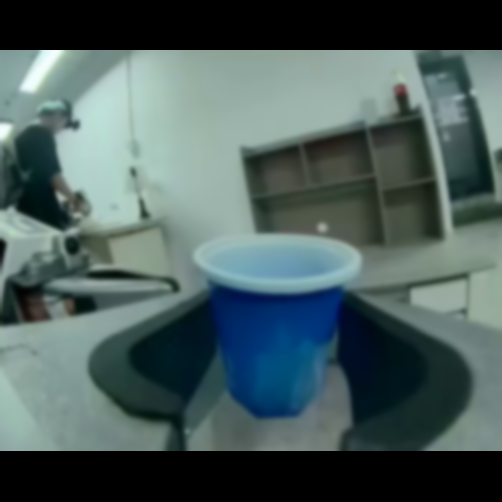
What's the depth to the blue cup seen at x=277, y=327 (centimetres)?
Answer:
8.1cm.
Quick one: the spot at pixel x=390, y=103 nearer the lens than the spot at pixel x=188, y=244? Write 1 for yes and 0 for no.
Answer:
1
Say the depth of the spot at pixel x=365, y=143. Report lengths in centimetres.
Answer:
88.3cm.
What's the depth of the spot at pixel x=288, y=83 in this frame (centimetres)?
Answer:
That's 92.2cm.
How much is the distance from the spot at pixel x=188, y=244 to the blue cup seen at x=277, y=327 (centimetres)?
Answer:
Around 152.4cm.
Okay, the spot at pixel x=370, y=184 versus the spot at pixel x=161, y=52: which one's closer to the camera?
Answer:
The spot at pixel x=370, y=184 is nearer the lens.
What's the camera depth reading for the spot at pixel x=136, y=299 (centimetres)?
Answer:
It's roughly 16.9cm from the lens.
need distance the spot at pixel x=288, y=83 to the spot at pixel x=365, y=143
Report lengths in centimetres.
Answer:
I'd say 52.4cm.
